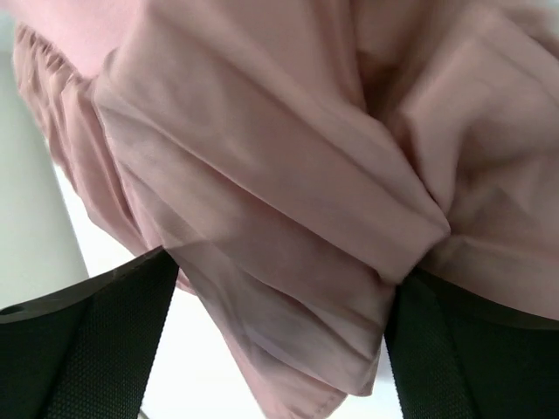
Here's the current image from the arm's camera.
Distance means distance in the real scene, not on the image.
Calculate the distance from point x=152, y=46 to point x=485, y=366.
4.2 in

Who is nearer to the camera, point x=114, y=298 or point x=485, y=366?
point x=485, y=366

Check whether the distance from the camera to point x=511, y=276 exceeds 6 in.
no

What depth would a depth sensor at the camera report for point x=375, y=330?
4.3 in

